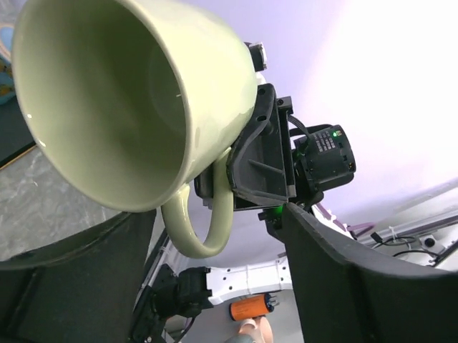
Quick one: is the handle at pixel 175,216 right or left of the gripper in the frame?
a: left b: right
a
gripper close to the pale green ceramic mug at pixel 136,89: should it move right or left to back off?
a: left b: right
b
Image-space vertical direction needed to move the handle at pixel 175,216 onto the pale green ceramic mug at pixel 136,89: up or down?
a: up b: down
a
